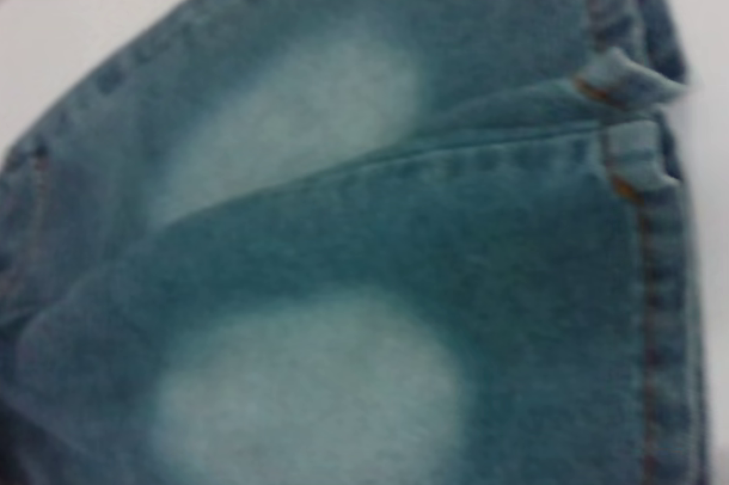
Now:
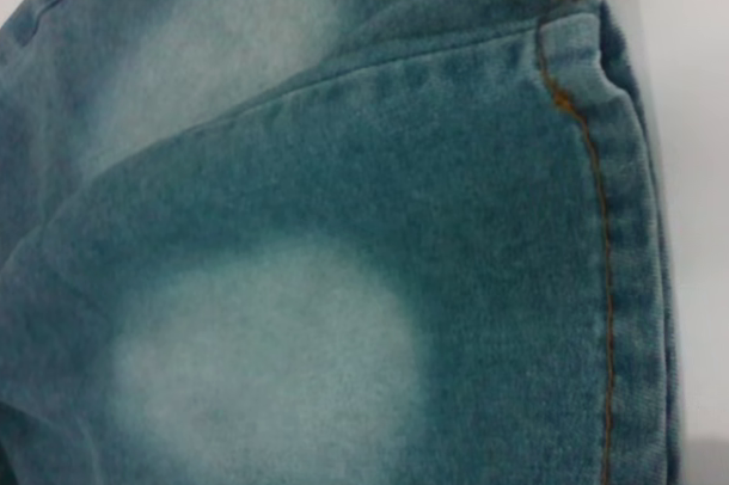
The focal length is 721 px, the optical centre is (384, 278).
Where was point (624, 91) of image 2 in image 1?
[675, 179]
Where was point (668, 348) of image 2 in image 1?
[699, 400]
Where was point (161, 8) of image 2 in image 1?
[246, 77]
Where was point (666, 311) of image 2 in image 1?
[698, 367]
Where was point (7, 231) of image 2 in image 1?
[66, 261]
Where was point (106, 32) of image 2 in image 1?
[190, 92]
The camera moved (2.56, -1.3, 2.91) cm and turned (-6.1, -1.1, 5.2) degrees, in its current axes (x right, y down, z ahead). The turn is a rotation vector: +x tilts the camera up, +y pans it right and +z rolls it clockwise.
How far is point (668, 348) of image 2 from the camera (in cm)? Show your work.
Same point in image 1: (699, 400)
Lens distortion: small
Corrected for the turn = (699, 400) rotated by (6.1, 1.1, -5.2) degrees = (719, 293)
Parallax in y = 293 - 348 = -55 px
Pixels from centre = 293 - 278 = 15 px
Depth = (focal length * move down - pixels from centre * move ahead) / parallax = (721 * (-1.3) - 15 * 2.91) / (-55) = (-937.3 - 43.65) / (-55) = -980.95 / (-55) = 17.8 cm
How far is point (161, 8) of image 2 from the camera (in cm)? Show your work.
Same point in image 1: (246, 77)
Lens distortion: small
Corrected for the turn = (246, 77) rotated by (6.1, 1.1, -5.2) degrees = (234, 6)
Parallax in x = 234 - 161 = 73 px
Pixels from centre = 234 - 384 = -150 px
Depth = (focal length * move right - pixels from centre * move ahead) / parallax = (721 * 2.56 - (-150) * 2.91) / 73 = (1845.76 - (-436.5)) / 73 = 2282.26 / 73 = 31.3 cm
